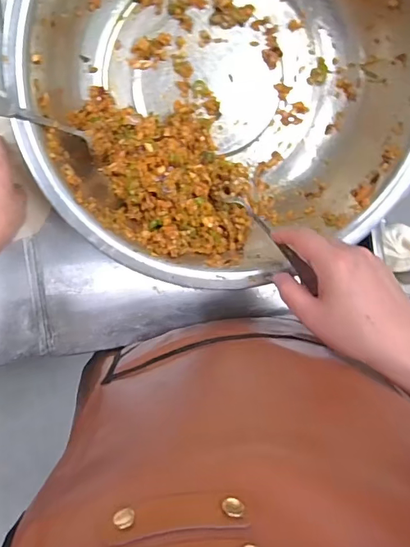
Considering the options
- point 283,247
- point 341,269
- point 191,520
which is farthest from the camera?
point 283,247

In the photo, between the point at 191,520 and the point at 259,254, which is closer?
the point at 191,520

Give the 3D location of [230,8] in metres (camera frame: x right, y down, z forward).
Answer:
(0.026, -0.273, 0.444)

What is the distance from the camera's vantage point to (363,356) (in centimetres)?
35.5

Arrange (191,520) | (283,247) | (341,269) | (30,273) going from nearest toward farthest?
(191,520) < (341,269) < (283,247) < (30,273)

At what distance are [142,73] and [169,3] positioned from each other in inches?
2.92

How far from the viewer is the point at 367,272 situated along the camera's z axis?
0.361 meters

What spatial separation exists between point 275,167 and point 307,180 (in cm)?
3.8

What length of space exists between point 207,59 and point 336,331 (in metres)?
0.305

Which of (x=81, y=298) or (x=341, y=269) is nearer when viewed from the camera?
(x=341, y=269)

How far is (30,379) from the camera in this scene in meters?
1.337

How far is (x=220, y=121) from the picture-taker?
49.2 centimetres

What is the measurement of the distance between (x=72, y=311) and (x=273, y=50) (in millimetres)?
354

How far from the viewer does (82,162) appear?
44.6cm

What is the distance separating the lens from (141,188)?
0.438m

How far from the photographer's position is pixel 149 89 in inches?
18.35

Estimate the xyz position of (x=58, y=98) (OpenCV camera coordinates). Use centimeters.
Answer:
(-14.0, -16.8, 40.2)

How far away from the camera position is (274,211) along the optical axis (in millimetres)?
506

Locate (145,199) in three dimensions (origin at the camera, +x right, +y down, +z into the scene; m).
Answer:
(-0.060, -0.074, 0.433)

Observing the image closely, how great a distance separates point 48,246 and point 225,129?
237 mm

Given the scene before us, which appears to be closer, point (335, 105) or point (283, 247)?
point (283, 247)

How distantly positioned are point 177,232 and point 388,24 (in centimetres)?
27.8

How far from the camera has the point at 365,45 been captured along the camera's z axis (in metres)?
0.452
